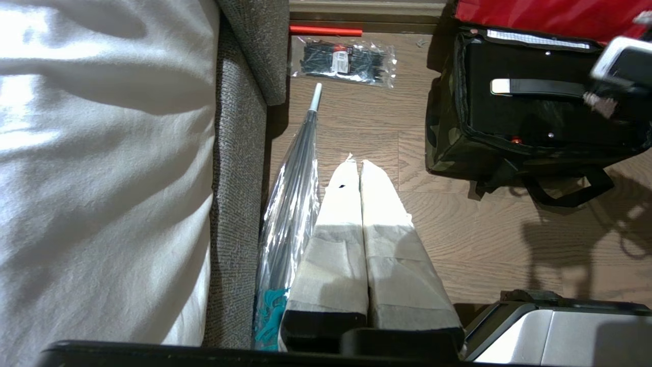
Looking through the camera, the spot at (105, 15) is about 178 mm away.
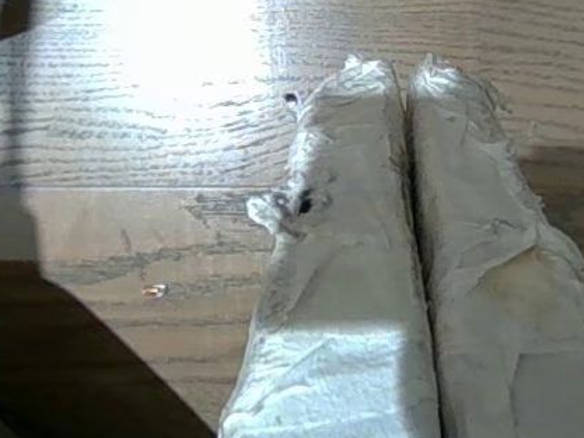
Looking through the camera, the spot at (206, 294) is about 600 mm away.
